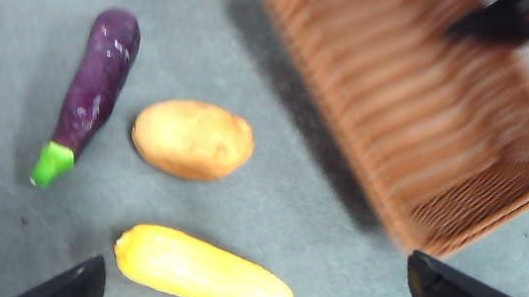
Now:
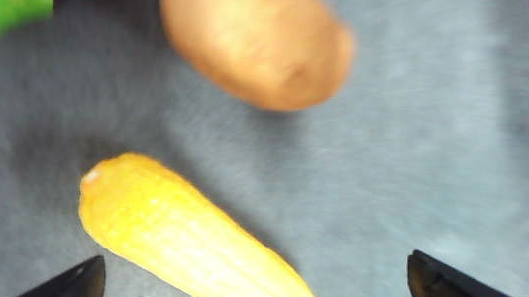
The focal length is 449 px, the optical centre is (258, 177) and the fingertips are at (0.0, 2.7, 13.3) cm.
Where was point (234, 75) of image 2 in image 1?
[185, 161]
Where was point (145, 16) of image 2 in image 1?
[127, 154]
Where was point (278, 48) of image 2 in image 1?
[203, 137]
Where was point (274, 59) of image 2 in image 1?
[203, 144]
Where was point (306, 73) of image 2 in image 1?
[225, 147]
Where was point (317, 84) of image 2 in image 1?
[235, 152]
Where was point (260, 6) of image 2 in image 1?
[186, 120]
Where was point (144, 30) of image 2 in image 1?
[128, 161]
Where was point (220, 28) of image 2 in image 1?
[168, 138]
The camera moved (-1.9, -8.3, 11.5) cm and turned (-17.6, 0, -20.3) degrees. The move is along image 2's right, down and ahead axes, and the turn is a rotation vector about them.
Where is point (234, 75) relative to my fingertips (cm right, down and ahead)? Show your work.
Match in image 1: (185, 161)
Lens distortion: small
With the camera's turn undone = (185, 161) rotated by (17.6, 0, 20.3) degrees = (216, -7)
Shift in y = -7 - 75 = -82 px
Pixels from centre = -7 - 177 = -184 px
Depth = (focal length * move down - pixels from centre * move ahead) / shift = (449 * (-8.3) - (-184) * 11.5) / (-82) = (-3726.7 - (-2116)) / (-82) = -1610.7 / (-82) = 19.6 cm
Right of the camera = (x - centre x) * depth / focal length = (234 - 258) * 19.6 / 449 = -1.0 cm
Down from the camera = (y - centre y) * depth / focal length = (75 - 177) * 19.6 / 449 = -4.5 cm
From the fingertips = (right, down, depth) - fingertips = (-1.0, -4.5, 19.6) - (0.0, 2.7, 13.3) = (-1.0, -7.2, 6.3) cm
Would the fingertips close on that exact spot? no
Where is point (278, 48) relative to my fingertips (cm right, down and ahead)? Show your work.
Match in image 1: (203, 137)
Lens distortion: small
With the camera's turn undone = (203, 137) rotated by (17.6, 0, 20.3) degrees = (243, -27)
Shift in y = -27 - 48 = -75 px
Pixels from centre = -27 - 177 = -204 px
Depth = (focal length * move down - pixels from centre * move ahead) / shift = (449 * (-8.3) - (-204) * 11.5) / (-75) = (-3726.7 - (-2346)) / (-75) = -1380.7 / (-75) = 18.4 cm
Right of the camera = (x - centre x) * depth / focal length = (278 - 258) * 18.4 / 449 = 0.8 cm
Down from the camera = (y - centre y) * depth / focal length = (48 - 177) * 18.4 / 449 = -5.3 cm
From the fingertips = (right, down, depth) - fingertips = (0.8, -5.3, 18.4) - (0.0, 2.7, 13.3) = (0.8, -8.0, 5.1) cm
Would the fingertips close on that exact spot? no
